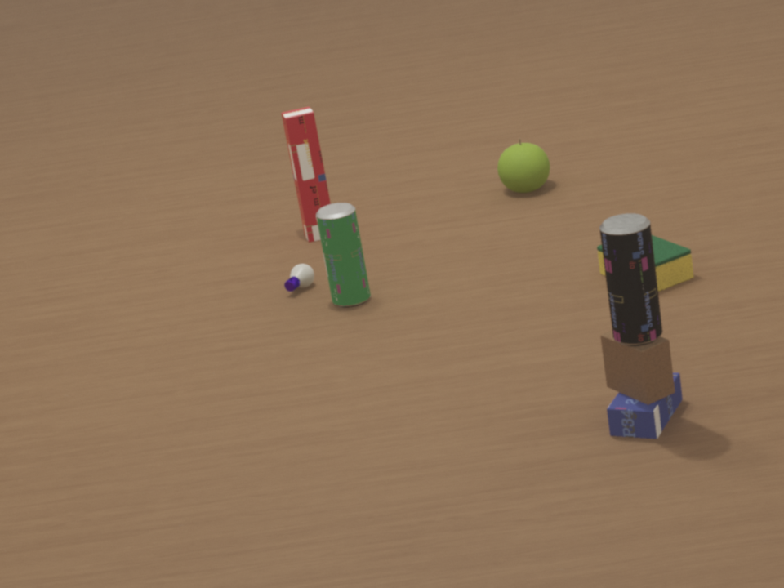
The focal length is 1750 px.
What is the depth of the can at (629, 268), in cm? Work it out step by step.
Actual size ≈ 14.1 cm
Edge pixels: (623, 214), (638, 345)
Apparent size = √((638 - 623)² + (345 - 214)²) = 132 px
Depth = focal length × actual size / apparent size = 1750 × 14.1 / 132 = 186.9 cm
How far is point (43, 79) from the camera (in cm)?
388.6
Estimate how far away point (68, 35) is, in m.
4.283
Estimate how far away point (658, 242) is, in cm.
227.7
